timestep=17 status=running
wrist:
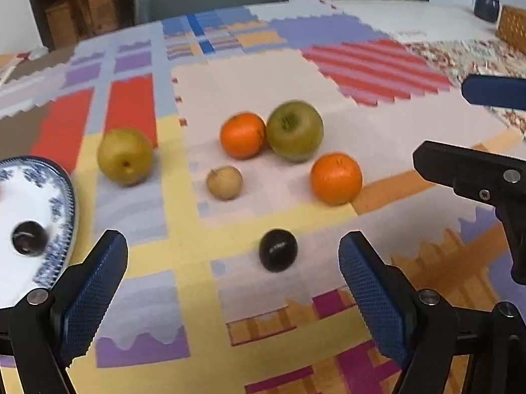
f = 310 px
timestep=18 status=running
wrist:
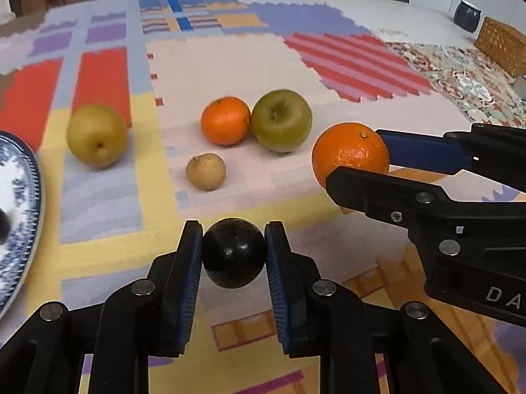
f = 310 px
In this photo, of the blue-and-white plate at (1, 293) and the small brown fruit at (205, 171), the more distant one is the small brown fruit.
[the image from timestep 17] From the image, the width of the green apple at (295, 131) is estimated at 2 inches.
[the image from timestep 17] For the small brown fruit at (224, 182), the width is 1 inch.
